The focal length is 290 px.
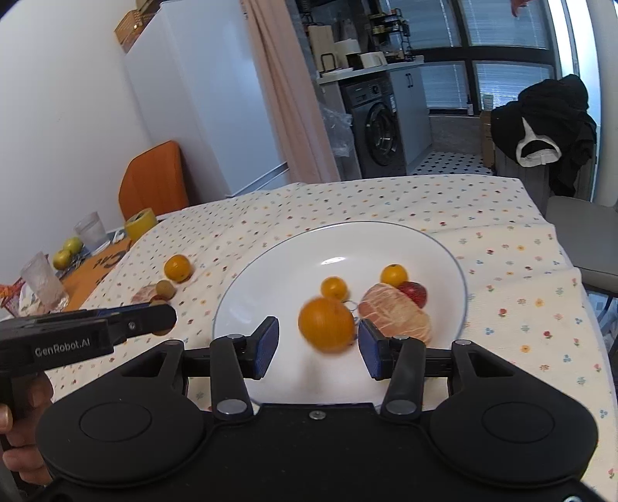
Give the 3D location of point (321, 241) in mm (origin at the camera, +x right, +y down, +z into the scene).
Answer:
(5, -15, 300)

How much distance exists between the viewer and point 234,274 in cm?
34.2

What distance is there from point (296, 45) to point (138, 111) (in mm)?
832

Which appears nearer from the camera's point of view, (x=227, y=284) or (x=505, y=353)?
(x=505, y=353)

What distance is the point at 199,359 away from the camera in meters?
0.087

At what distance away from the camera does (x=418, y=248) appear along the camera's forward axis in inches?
9.80

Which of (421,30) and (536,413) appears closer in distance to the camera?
(536,413)

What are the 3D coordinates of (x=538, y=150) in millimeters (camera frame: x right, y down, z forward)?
(767, -365, 729)

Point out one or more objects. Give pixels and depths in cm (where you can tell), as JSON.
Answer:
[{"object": "red fruit", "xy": [414, 292], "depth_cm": 21.6}, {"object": "mandarin", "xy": [326, 324], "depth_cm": 17.4}, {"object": "peeled pomelo segment", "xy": [393, 313], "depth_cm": 20.1}, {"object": "glass", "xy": [90, 229]}]

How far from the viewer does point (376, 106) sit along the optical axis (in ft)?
5.386

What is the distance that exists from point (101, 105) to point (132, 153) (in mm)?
321

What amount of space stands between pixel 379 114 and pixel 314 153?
746mm

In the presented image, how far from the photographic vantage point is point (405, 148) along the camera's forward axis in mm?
2054

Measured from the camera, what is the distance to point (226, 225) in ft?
1.573

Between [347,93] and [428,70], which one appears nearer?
[347,93]

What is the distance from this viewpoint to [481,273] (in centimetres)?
23.5

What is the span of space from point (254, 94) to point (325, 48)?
2.326ft

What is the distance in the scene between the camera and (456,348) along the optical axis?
83 mm
